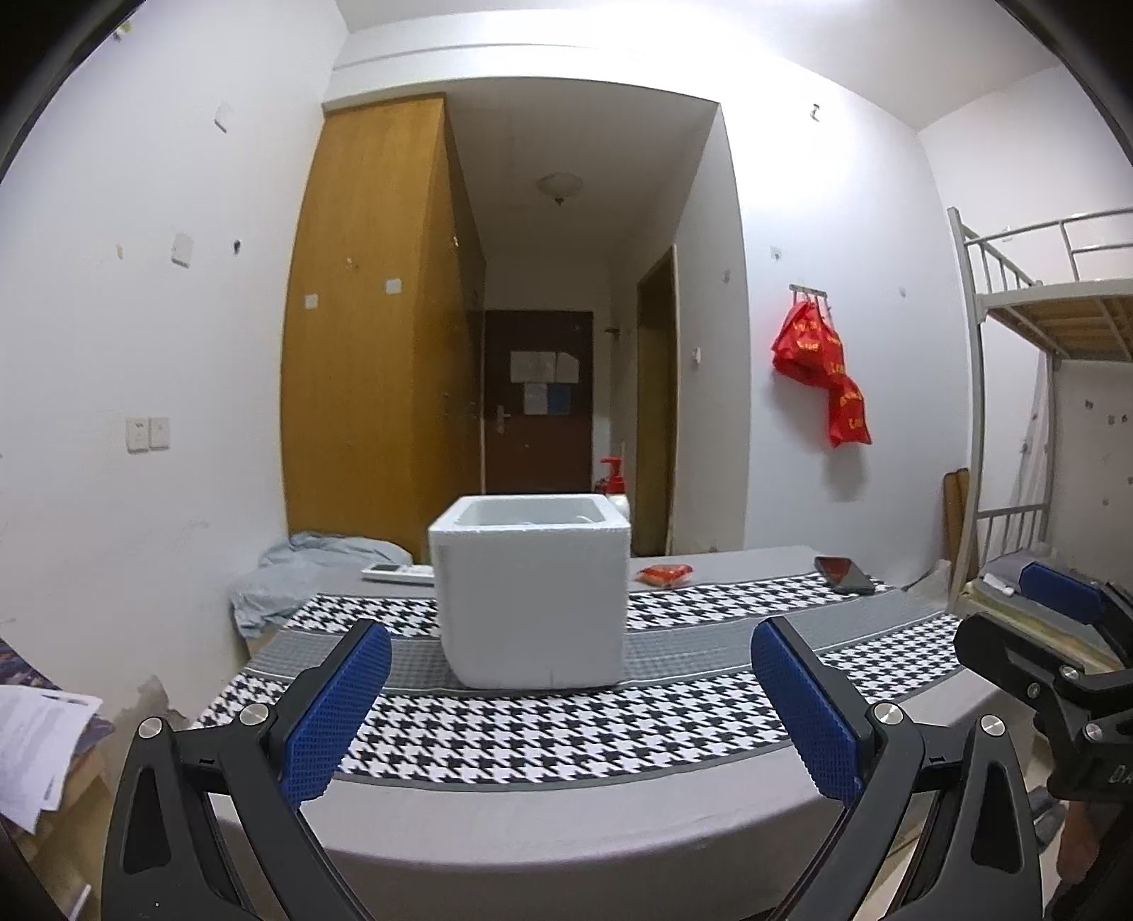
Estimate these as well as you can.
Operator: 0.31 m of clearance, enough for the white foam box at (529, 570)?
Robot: yes
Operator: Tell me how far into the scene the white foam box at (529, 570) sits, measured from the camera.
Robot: ~0.368 m
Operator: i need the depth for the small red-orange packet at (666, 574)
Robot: ~0.657 m
